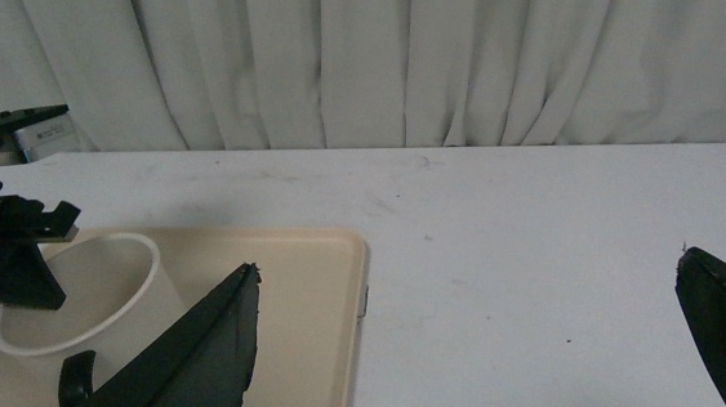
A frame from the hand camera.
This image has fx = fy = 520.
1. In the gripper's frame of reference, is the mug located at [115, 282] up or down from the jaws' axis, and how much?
In tool coordinates, the vertical delta from the gripper's pointing axis to the mug located at [115, 282] is 0.181 m down.
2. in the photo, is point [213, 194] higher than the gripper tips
Yes.
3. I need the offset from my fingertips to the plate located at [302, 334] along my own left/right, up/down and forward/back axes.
The end effector reaches the plate located at [302, 334] with its fingertips after moving 0.090 m to the left, 0.257 m down and 0.201 m forward.
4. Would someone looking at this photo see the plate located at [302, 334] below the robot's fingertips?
Yes.
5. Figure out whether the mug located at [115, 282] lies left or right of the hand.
Measured against the claw, the mug located at [115, 282] lies left.
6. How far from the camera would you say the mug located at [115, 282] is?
The z-distance from the camera to the mug located at [115, 282] is 0.346 m.
